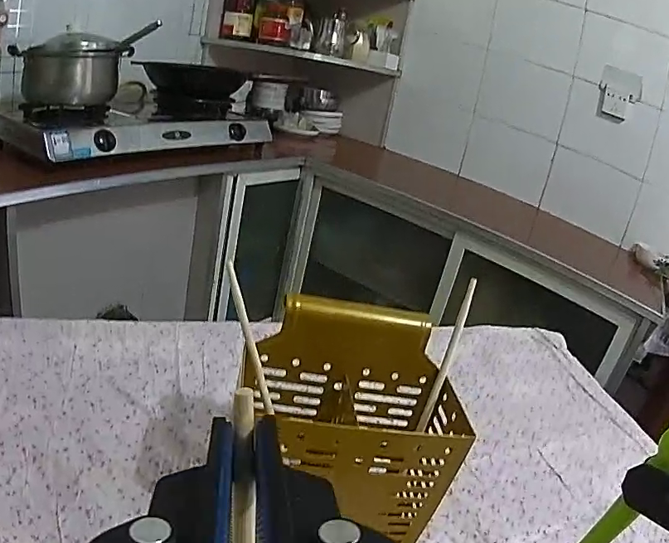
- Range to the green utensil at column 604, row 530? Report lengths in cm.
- About 18.1 cm
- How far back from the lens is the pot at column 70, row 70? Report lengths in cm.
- About 98.8 cm
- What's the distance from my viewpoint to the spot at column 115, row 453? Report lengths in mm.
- About 362 mm
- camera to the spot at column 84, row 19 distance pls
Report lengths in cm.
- About 130.9 cm
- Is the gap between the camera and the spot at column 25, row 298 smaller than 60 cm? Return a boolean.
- False
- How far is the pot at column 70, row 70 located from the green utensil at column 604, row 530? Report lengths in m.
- About 1.216 m
